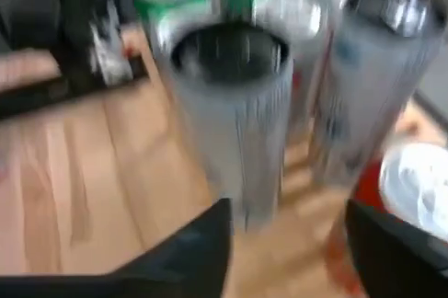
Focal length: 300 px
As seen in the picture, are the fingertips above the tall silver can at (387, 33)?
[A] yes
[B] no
[B]
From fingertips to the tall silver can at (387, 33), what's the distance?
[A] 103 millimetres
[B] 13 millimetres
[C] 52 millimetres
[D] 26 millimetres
[A]
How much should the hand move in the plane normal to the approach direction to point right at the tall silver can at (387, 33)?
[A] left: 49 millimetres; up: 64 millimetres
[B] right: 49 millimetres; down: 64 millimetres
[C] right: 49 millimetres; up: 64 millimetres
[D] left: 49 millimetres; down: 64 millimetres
[C]
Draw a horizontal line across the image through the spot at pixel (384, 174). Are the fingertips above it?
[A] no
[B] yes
[A]
